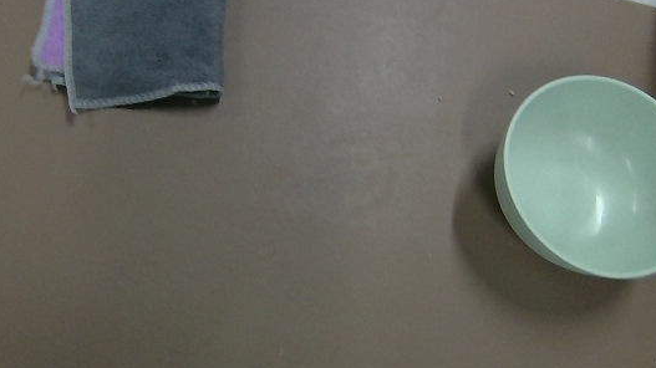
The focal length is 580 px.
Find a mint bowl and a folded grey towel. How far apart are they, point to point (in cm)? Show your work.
Mint bowl: pixel (596, 173), depth ≈ 40.3 cm
Folded grey towel: pixel (138, 24), depth ≈ 40.9 cm
Offset across the image ≈ 34.0 cm
Depth offset = 40.9 - 40.3 = 0.6 cm
Distance = sqrt(offset across the image^2 + depth offset^2) = sqrt(34.0^2 + 0.6^2) = 34.0 cm
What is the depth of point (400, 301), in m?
0.381
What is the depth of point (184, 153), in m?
0.395
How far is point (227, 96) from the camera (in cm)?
41.0
